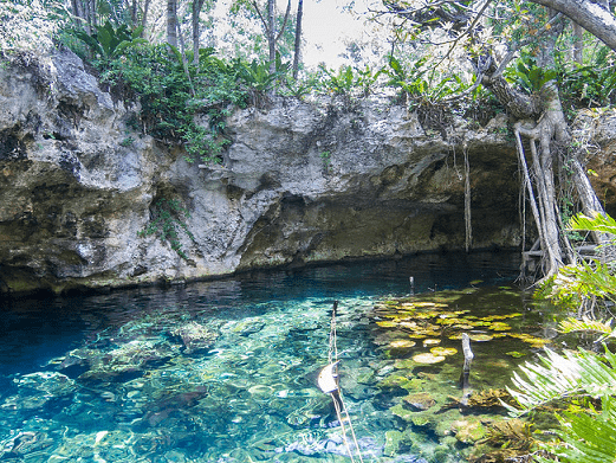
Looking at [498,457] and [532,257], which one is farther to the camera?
[532,257]

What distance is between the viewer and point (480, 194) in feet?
42.1

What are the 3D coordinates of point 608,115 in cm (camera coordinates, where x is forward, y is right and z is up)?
(743, 588, 227)

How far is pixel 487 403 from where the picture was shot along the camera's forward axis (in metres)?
3.58

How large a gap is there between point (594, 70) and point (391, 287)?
6.47 metres

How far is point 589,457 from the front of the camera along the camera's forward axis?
5.22 feet

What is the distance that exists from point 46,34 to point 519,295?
33.0 feet

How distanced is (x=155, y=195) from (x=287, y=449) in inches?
334

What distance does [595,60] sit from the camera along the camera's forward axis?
29.1ft

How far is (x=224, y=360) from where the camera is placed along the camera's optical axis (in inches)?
197

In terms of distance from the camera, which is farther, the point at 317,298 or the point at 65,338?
the point at 317,298

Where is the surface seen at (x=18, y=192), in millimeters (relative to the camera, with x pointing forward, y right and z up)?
(7866, -5572, 753)

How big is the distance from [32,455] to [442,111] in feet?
32.0

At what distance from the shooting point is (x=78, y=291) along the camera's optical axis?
959 cm

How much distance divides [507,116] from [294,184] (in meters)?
5.50

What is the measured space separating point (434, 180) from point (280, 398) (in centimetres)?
908

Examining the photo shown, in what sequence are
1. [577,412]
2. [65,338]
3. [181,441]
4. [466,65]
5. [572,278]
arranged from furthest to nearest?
[466,65], [65,338], [181,441], [572,278], [577,412]

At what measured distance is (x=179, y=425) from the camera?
3542mm

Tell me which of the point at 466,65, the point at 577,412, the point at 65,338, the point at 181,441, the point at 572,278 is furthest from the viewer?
the point at 466,65

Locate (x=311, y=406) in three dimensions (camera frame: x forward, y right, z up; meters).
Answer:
(3.78, 0.04, -1.68)

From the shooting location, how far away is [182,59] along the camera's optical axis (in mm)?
9415

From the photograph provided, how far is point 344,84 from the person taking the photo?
10.0m

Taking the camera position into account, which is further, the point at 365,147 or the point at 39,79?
the point at 365,147
